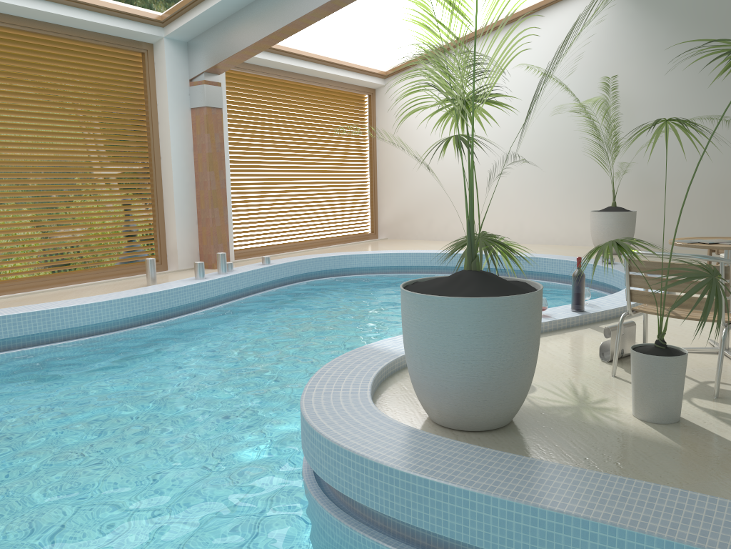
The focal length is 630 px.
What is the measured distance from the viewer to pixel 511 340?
2.71 meters

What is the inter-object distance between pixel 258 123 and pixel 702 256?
8.30 m

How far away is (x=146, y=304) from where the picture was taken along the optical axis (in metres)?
6.41

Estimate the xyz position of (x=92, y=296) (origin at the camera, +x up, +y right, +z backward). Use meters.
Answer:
(-0.22, -2.71, -6.28)

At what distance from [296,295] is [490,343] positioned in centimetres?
554

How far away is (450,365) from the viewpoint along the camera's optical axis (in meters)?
2.74

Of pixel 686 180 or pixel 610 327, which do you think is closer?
pixel 610 327

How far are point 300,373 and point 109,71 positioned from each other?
18.2 ft

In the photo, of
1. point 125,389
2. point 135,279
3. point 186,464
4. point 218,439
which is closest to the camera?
point 186,464

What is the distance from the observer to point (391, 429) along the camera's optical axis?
8.91ft

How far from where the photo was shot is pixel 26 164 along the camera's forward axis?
7348 mm

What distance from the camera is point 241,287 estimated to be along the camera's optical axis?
7.83m

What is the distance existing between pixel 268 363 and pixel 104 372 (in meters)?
1.24

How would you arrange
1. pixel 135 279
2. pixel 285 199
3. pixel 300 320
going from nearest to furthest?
pixel 300 320
pixel 135 279
pixel 285 199

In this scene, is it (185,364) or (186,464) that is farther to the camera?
(185,364)

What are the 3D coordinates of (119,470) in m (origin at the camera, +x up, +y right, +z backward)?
(-0.97, -1.23, -3.15)

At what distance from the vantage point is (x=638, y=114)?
10.1 meters

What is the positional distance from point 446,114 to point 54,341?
13.6 feet

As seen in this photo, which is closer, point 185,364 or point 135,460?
point 135,460

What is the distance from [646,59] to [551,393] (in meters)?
8.37

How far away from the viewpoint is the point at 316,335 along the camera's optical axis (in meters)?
5.89

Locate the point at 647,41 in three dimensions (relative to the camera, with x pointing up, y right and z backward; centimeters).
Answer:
(362, 440, -986)

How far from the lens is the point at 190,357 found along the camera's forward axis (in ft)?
17.1
